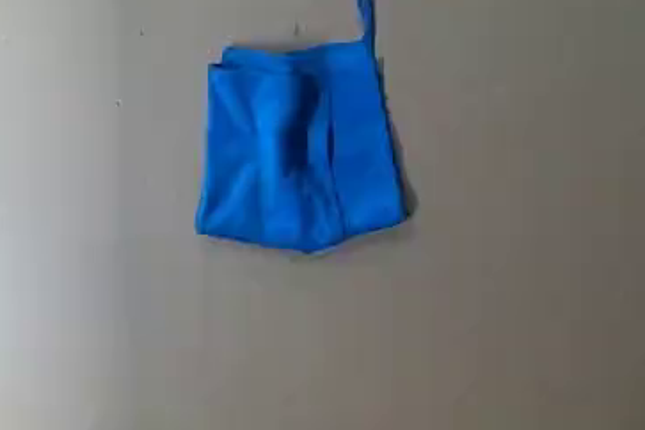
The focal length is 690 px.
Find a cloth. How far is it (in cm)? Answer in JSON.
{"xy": [301, 171], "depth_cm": 53.1}
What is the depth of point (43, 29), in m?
0.52
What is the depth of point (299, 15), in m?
0.52
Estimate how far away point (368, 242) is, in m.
0.56
